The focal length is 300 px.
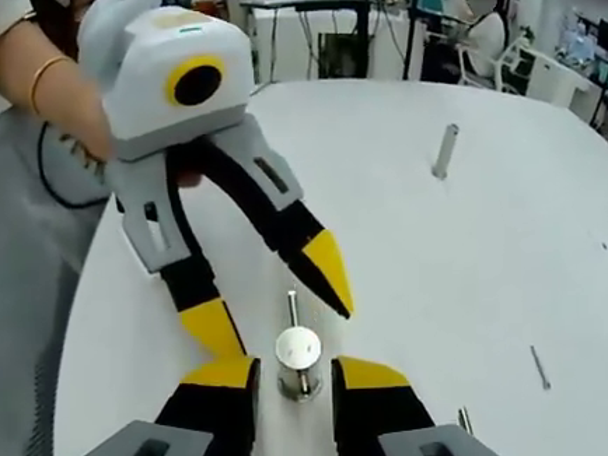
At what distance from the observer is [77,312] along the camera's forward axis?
0.183 metres

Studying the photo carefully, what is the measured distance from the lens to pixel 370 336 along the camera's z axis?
18.4cm

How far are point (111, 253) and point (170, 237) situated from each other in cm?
15.2

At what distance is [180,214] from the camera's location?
0.134 metres

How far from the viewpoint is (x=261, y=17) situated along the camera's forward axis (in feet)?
5.078

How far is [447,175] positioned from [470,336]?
196 mm

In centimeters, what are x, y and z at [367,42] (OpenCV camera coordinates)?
(19.1, -53.4, 72.5)

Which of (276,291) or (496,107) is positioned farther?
(496,107)

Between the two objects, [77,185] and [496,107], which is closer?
[77,185]

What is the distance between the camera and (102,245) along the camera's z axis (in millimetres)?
234

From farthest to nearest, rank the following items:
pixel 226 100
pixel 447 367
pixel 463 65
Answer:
pixel 463 65, pixel 447 367, pixel 226 100

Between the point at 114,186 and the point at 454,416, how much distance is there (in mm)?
235

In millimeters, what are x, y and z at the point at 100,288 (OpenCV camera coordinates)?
(-168, 51, 201)

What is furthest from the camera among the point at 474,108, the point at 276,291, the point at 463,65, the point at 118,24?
the point at 463,65

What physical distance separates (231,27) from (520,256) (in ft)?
0.954

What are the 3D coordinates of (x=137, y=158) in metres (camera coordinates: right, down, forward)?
(-0.083, -0.035, 0.130)

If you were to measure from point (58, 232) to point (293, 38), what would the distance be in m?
1.894

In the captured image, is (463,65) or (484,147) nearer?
(484,147)

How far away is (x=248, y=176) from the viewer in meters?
0.157

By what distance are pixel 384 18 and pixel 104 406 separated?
2157mm

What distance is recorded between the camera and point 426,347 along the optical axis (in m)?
0.177

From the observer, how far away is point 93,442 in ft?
0.381

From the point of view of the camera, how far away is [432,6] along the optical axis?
126.9 cm
